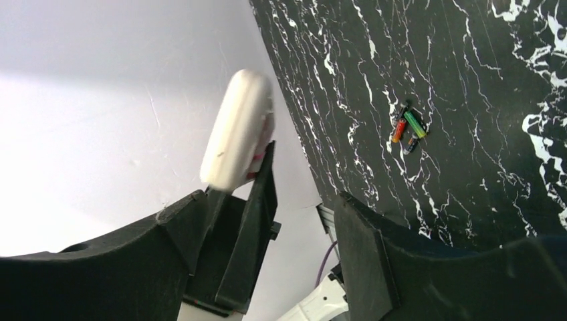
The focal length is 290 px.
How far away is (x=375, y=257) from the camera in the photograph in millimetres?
83

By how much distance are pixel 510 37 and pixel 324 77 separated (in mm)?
341

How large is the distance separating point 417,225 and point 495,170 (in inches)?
7.67

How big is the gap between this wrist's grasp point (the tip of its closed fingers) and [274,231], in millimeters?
130

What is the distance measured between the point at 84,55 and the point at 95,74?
45mm

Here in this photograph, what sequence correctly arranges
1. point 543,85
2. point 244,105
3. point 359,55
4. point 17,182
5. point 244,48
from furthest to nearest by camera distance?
point 244,48 > point 17,182 > point 359,55 > point 543,85 > point 244,105

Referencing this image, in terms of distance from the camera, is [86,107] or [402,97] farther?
[86,107]

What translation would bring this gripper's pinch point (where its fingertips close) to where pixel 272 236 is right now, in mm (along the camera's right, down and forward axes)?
(-3, 50, 120)

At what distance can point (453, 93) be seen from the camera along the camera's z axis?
0.349m

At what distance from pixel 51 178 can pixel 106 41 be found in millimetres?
333

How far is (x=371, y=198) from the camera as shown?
60.5 centimetres

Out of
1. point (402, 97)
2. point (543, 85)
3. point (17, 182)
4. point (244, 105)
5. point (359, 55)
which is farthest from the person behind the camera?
point (17, 182)

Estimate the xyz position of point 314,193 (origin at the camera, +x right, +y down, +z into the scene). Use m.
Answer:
(0.091, 0.090, 0.868)

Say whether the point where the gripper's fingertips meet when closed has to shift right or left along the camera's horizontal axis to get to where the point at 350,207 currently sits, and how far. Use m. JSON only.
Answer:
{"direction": "right", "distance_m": 0.034}

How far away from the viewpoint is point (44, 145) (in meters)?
0.626

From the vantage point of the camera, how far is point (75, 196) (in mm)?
651

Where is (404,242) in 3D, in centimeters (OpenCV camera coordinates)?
(3.3, 2.2, 7.9)

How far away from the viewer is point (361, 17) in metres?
0.432

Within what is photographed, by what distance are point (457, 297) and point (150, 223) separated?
91mm

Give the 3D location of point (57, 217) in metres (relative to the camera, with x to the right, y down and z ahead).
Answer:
(-0.506, 0.121, 0.641)

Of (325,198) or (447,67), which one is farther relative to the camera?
(325,198)

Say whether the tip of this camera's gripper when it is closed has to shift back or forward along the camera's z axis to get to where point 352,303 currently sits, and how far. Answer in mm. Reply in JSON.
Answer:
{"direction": "back", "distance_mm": 37}

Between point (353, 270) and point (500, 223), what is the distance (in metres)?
0.355

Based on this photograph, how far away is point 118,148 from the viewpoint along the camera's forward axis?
67.7 centimetres

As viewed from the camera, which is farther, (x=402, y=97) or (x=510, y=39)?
(x=402, y=97)

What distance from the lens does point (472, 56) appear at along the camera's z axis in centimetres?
31.2

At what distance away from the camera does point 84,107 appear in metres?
0.649
